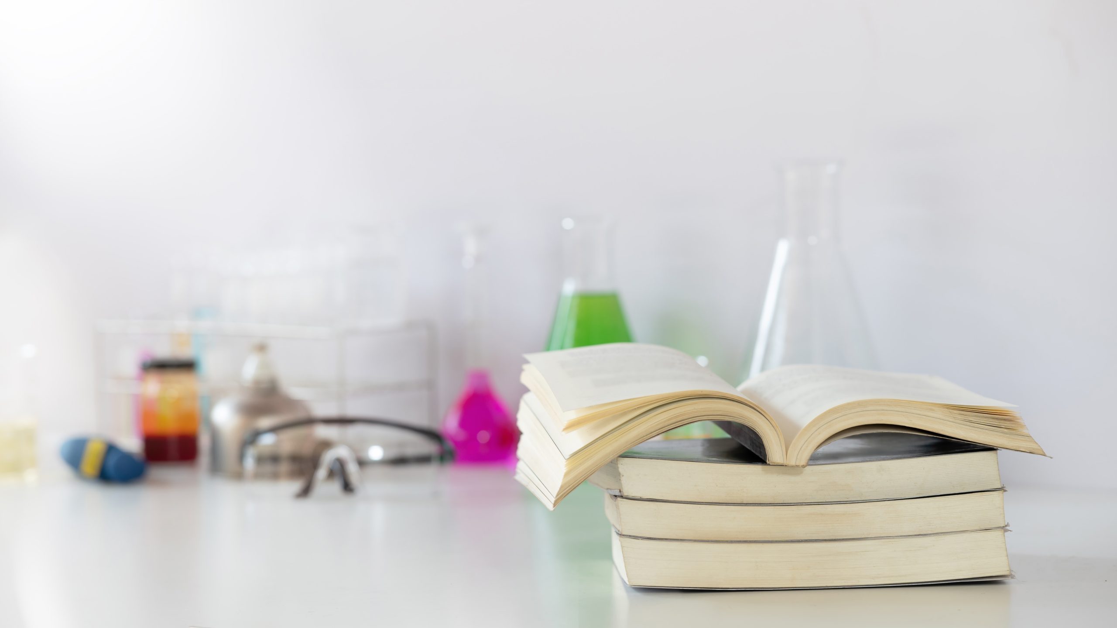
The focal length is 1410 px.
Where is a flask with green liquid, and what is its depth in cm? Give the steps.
Pixel: (587, 288)
Edge pixels: (587, 217), (587, 344)
Size in the image = 344 − 217 = 127 px
True size ≈ 8.9 cm
Distance from the camera = focal length × true size ÷ size in the image = 1410 × 8.9 ÷ 127 = 98.8 cm
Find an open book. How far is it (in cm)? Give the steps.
Pixel: (754, 410)
Edge pixels: (517, 415), (1013, 410)
Size in the image = √((1013 − 517)² + (415 − 410)²) = 496 px
True size ≈ 24.0 cm
Distance from the camera = focal length × true size ÷ size in the image = 1410 × 24.0 ÷ 496 = 68.2 cm
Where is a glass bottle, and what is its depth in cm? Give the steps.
Pixel: (478, 396)
Edge pixels: (469, 226), (483, 461)
Size in the image = √((483 − 469)² + (461 − 226)²) = 235 px
True size ≈ 17.4 cm
Distance from the camera = focal length × true size ÷ size in the image = 1410 × 17.4 ÷ 235 = 104.4 cm
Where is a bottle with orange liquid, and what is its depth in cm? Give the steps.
Pixel: (169, 410)
Edge pixels: (168, 358), (170, 461)
Size in the image = √((170 − 168)² + (461 − 358)²) = 103 px
True size ≈ 7.8 cm
Distance from the camera = focal length × true size ÷ size in the image = 1410 × 7.8 ÷ 103 = 106.8 cm
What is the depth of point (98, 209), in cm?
119.9
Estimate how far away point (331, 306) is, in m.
1.04
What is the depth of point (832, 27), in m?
0.97
